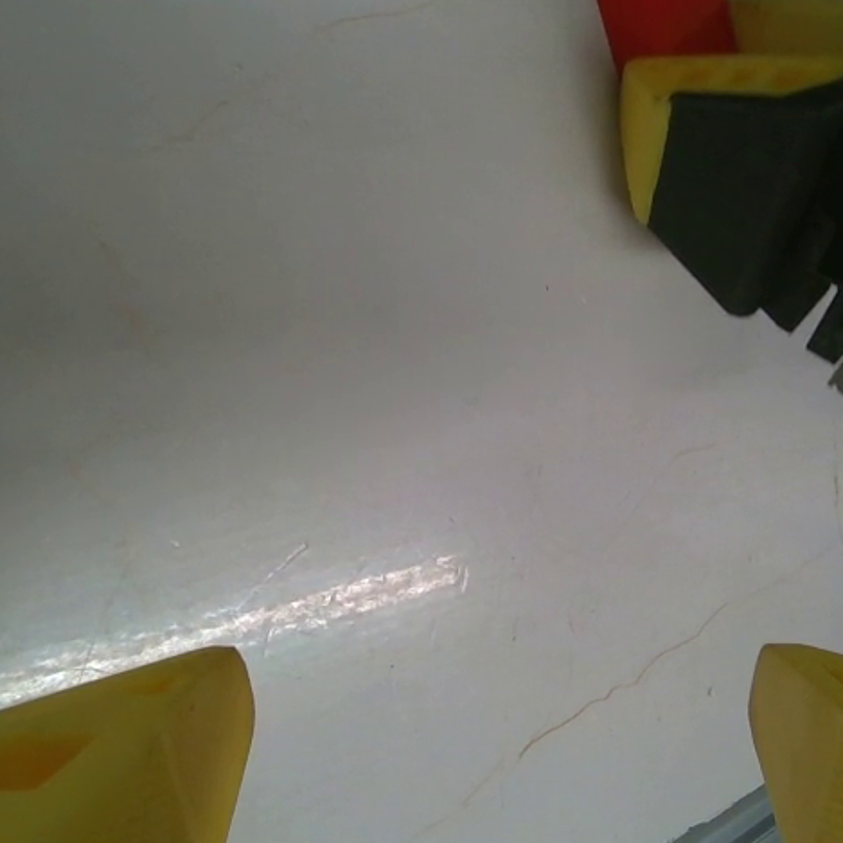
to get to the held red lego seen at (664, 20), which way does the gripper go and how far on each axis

4.3 centimeters to the right, 8.6 centimeters up, 13.8 centimeters forward.

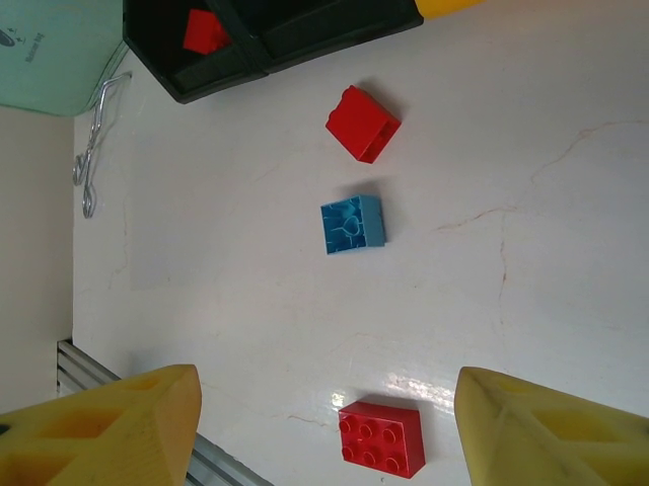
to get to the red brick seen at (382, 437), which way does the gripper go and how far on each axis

3.2 centimeters to the right, 13.0 centimeters down, 8.4 centimeters forward.

